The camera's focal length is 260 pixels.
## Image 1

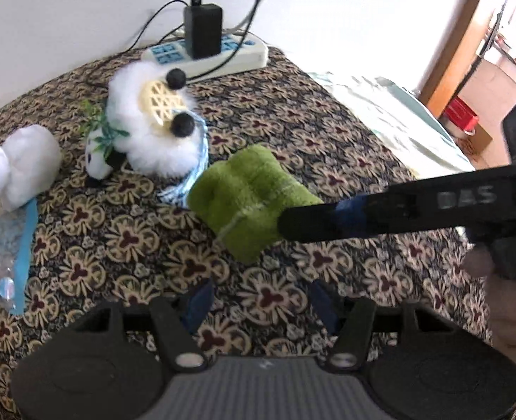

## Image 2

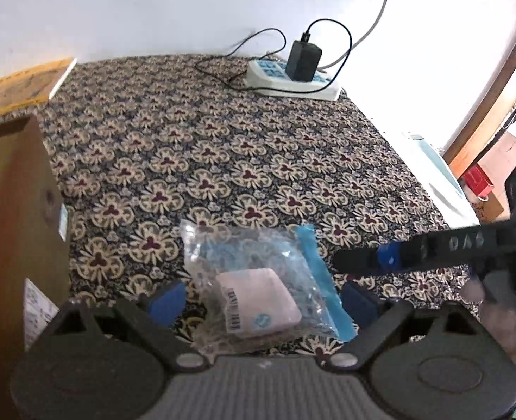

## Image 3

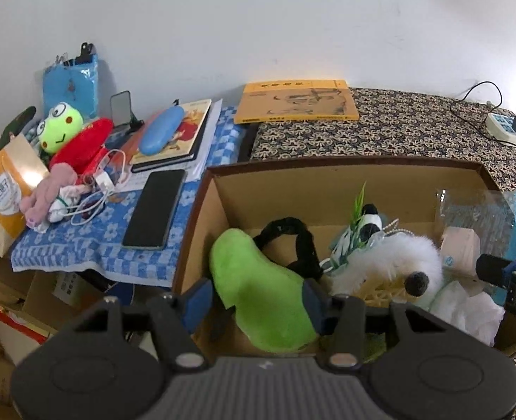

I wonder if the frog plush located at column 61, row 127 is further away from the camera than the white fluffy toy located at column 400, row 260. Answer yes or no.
Yes.
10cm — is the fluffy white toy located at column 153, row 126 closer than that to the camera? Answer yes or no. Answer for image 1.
No.
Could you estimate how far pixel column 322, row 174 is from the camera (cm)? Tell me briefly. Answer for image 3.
Roughly 26.6cm from the viewpoint.
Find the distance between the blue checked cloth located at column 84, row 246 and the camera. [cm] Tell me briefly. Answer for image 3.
37.4cm from the camera.
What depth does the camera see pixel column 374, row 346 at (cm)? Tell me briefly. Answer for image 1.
Depth: 14.6cm.
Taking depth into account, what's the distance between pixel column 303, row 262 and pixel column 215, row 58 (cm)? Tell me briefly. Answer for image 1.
It's about 26.5cm.
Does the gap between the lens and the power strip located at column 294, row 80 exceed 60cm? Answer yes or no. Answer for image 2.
No.
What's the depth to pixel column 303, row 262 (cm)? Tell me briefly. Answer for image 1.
Estimated at 18.5cm.
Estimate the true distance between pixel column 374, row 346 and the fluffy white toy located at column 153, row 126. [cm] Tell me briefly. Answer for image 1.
Best guess: 21.6cm.
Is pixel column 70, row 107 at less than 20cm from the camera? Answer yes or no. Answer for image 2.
No.
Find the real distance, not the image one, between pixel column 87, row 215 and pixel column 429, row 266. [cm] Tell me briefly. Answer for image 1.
Estimated: 29.8cm.
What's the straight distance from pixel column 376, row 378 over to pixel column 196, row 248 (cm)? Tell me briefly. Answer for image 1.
That's roughly 15.3cm.
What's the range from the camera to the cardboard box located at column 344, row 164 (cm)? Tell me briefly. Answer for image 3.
Its depth is about 25.7cm.
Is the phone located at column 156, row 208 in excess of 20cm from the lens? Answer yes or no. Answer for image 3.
Yes.
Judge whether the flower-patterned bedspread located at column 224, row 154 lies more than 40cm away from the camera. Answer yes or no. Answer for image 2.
No.
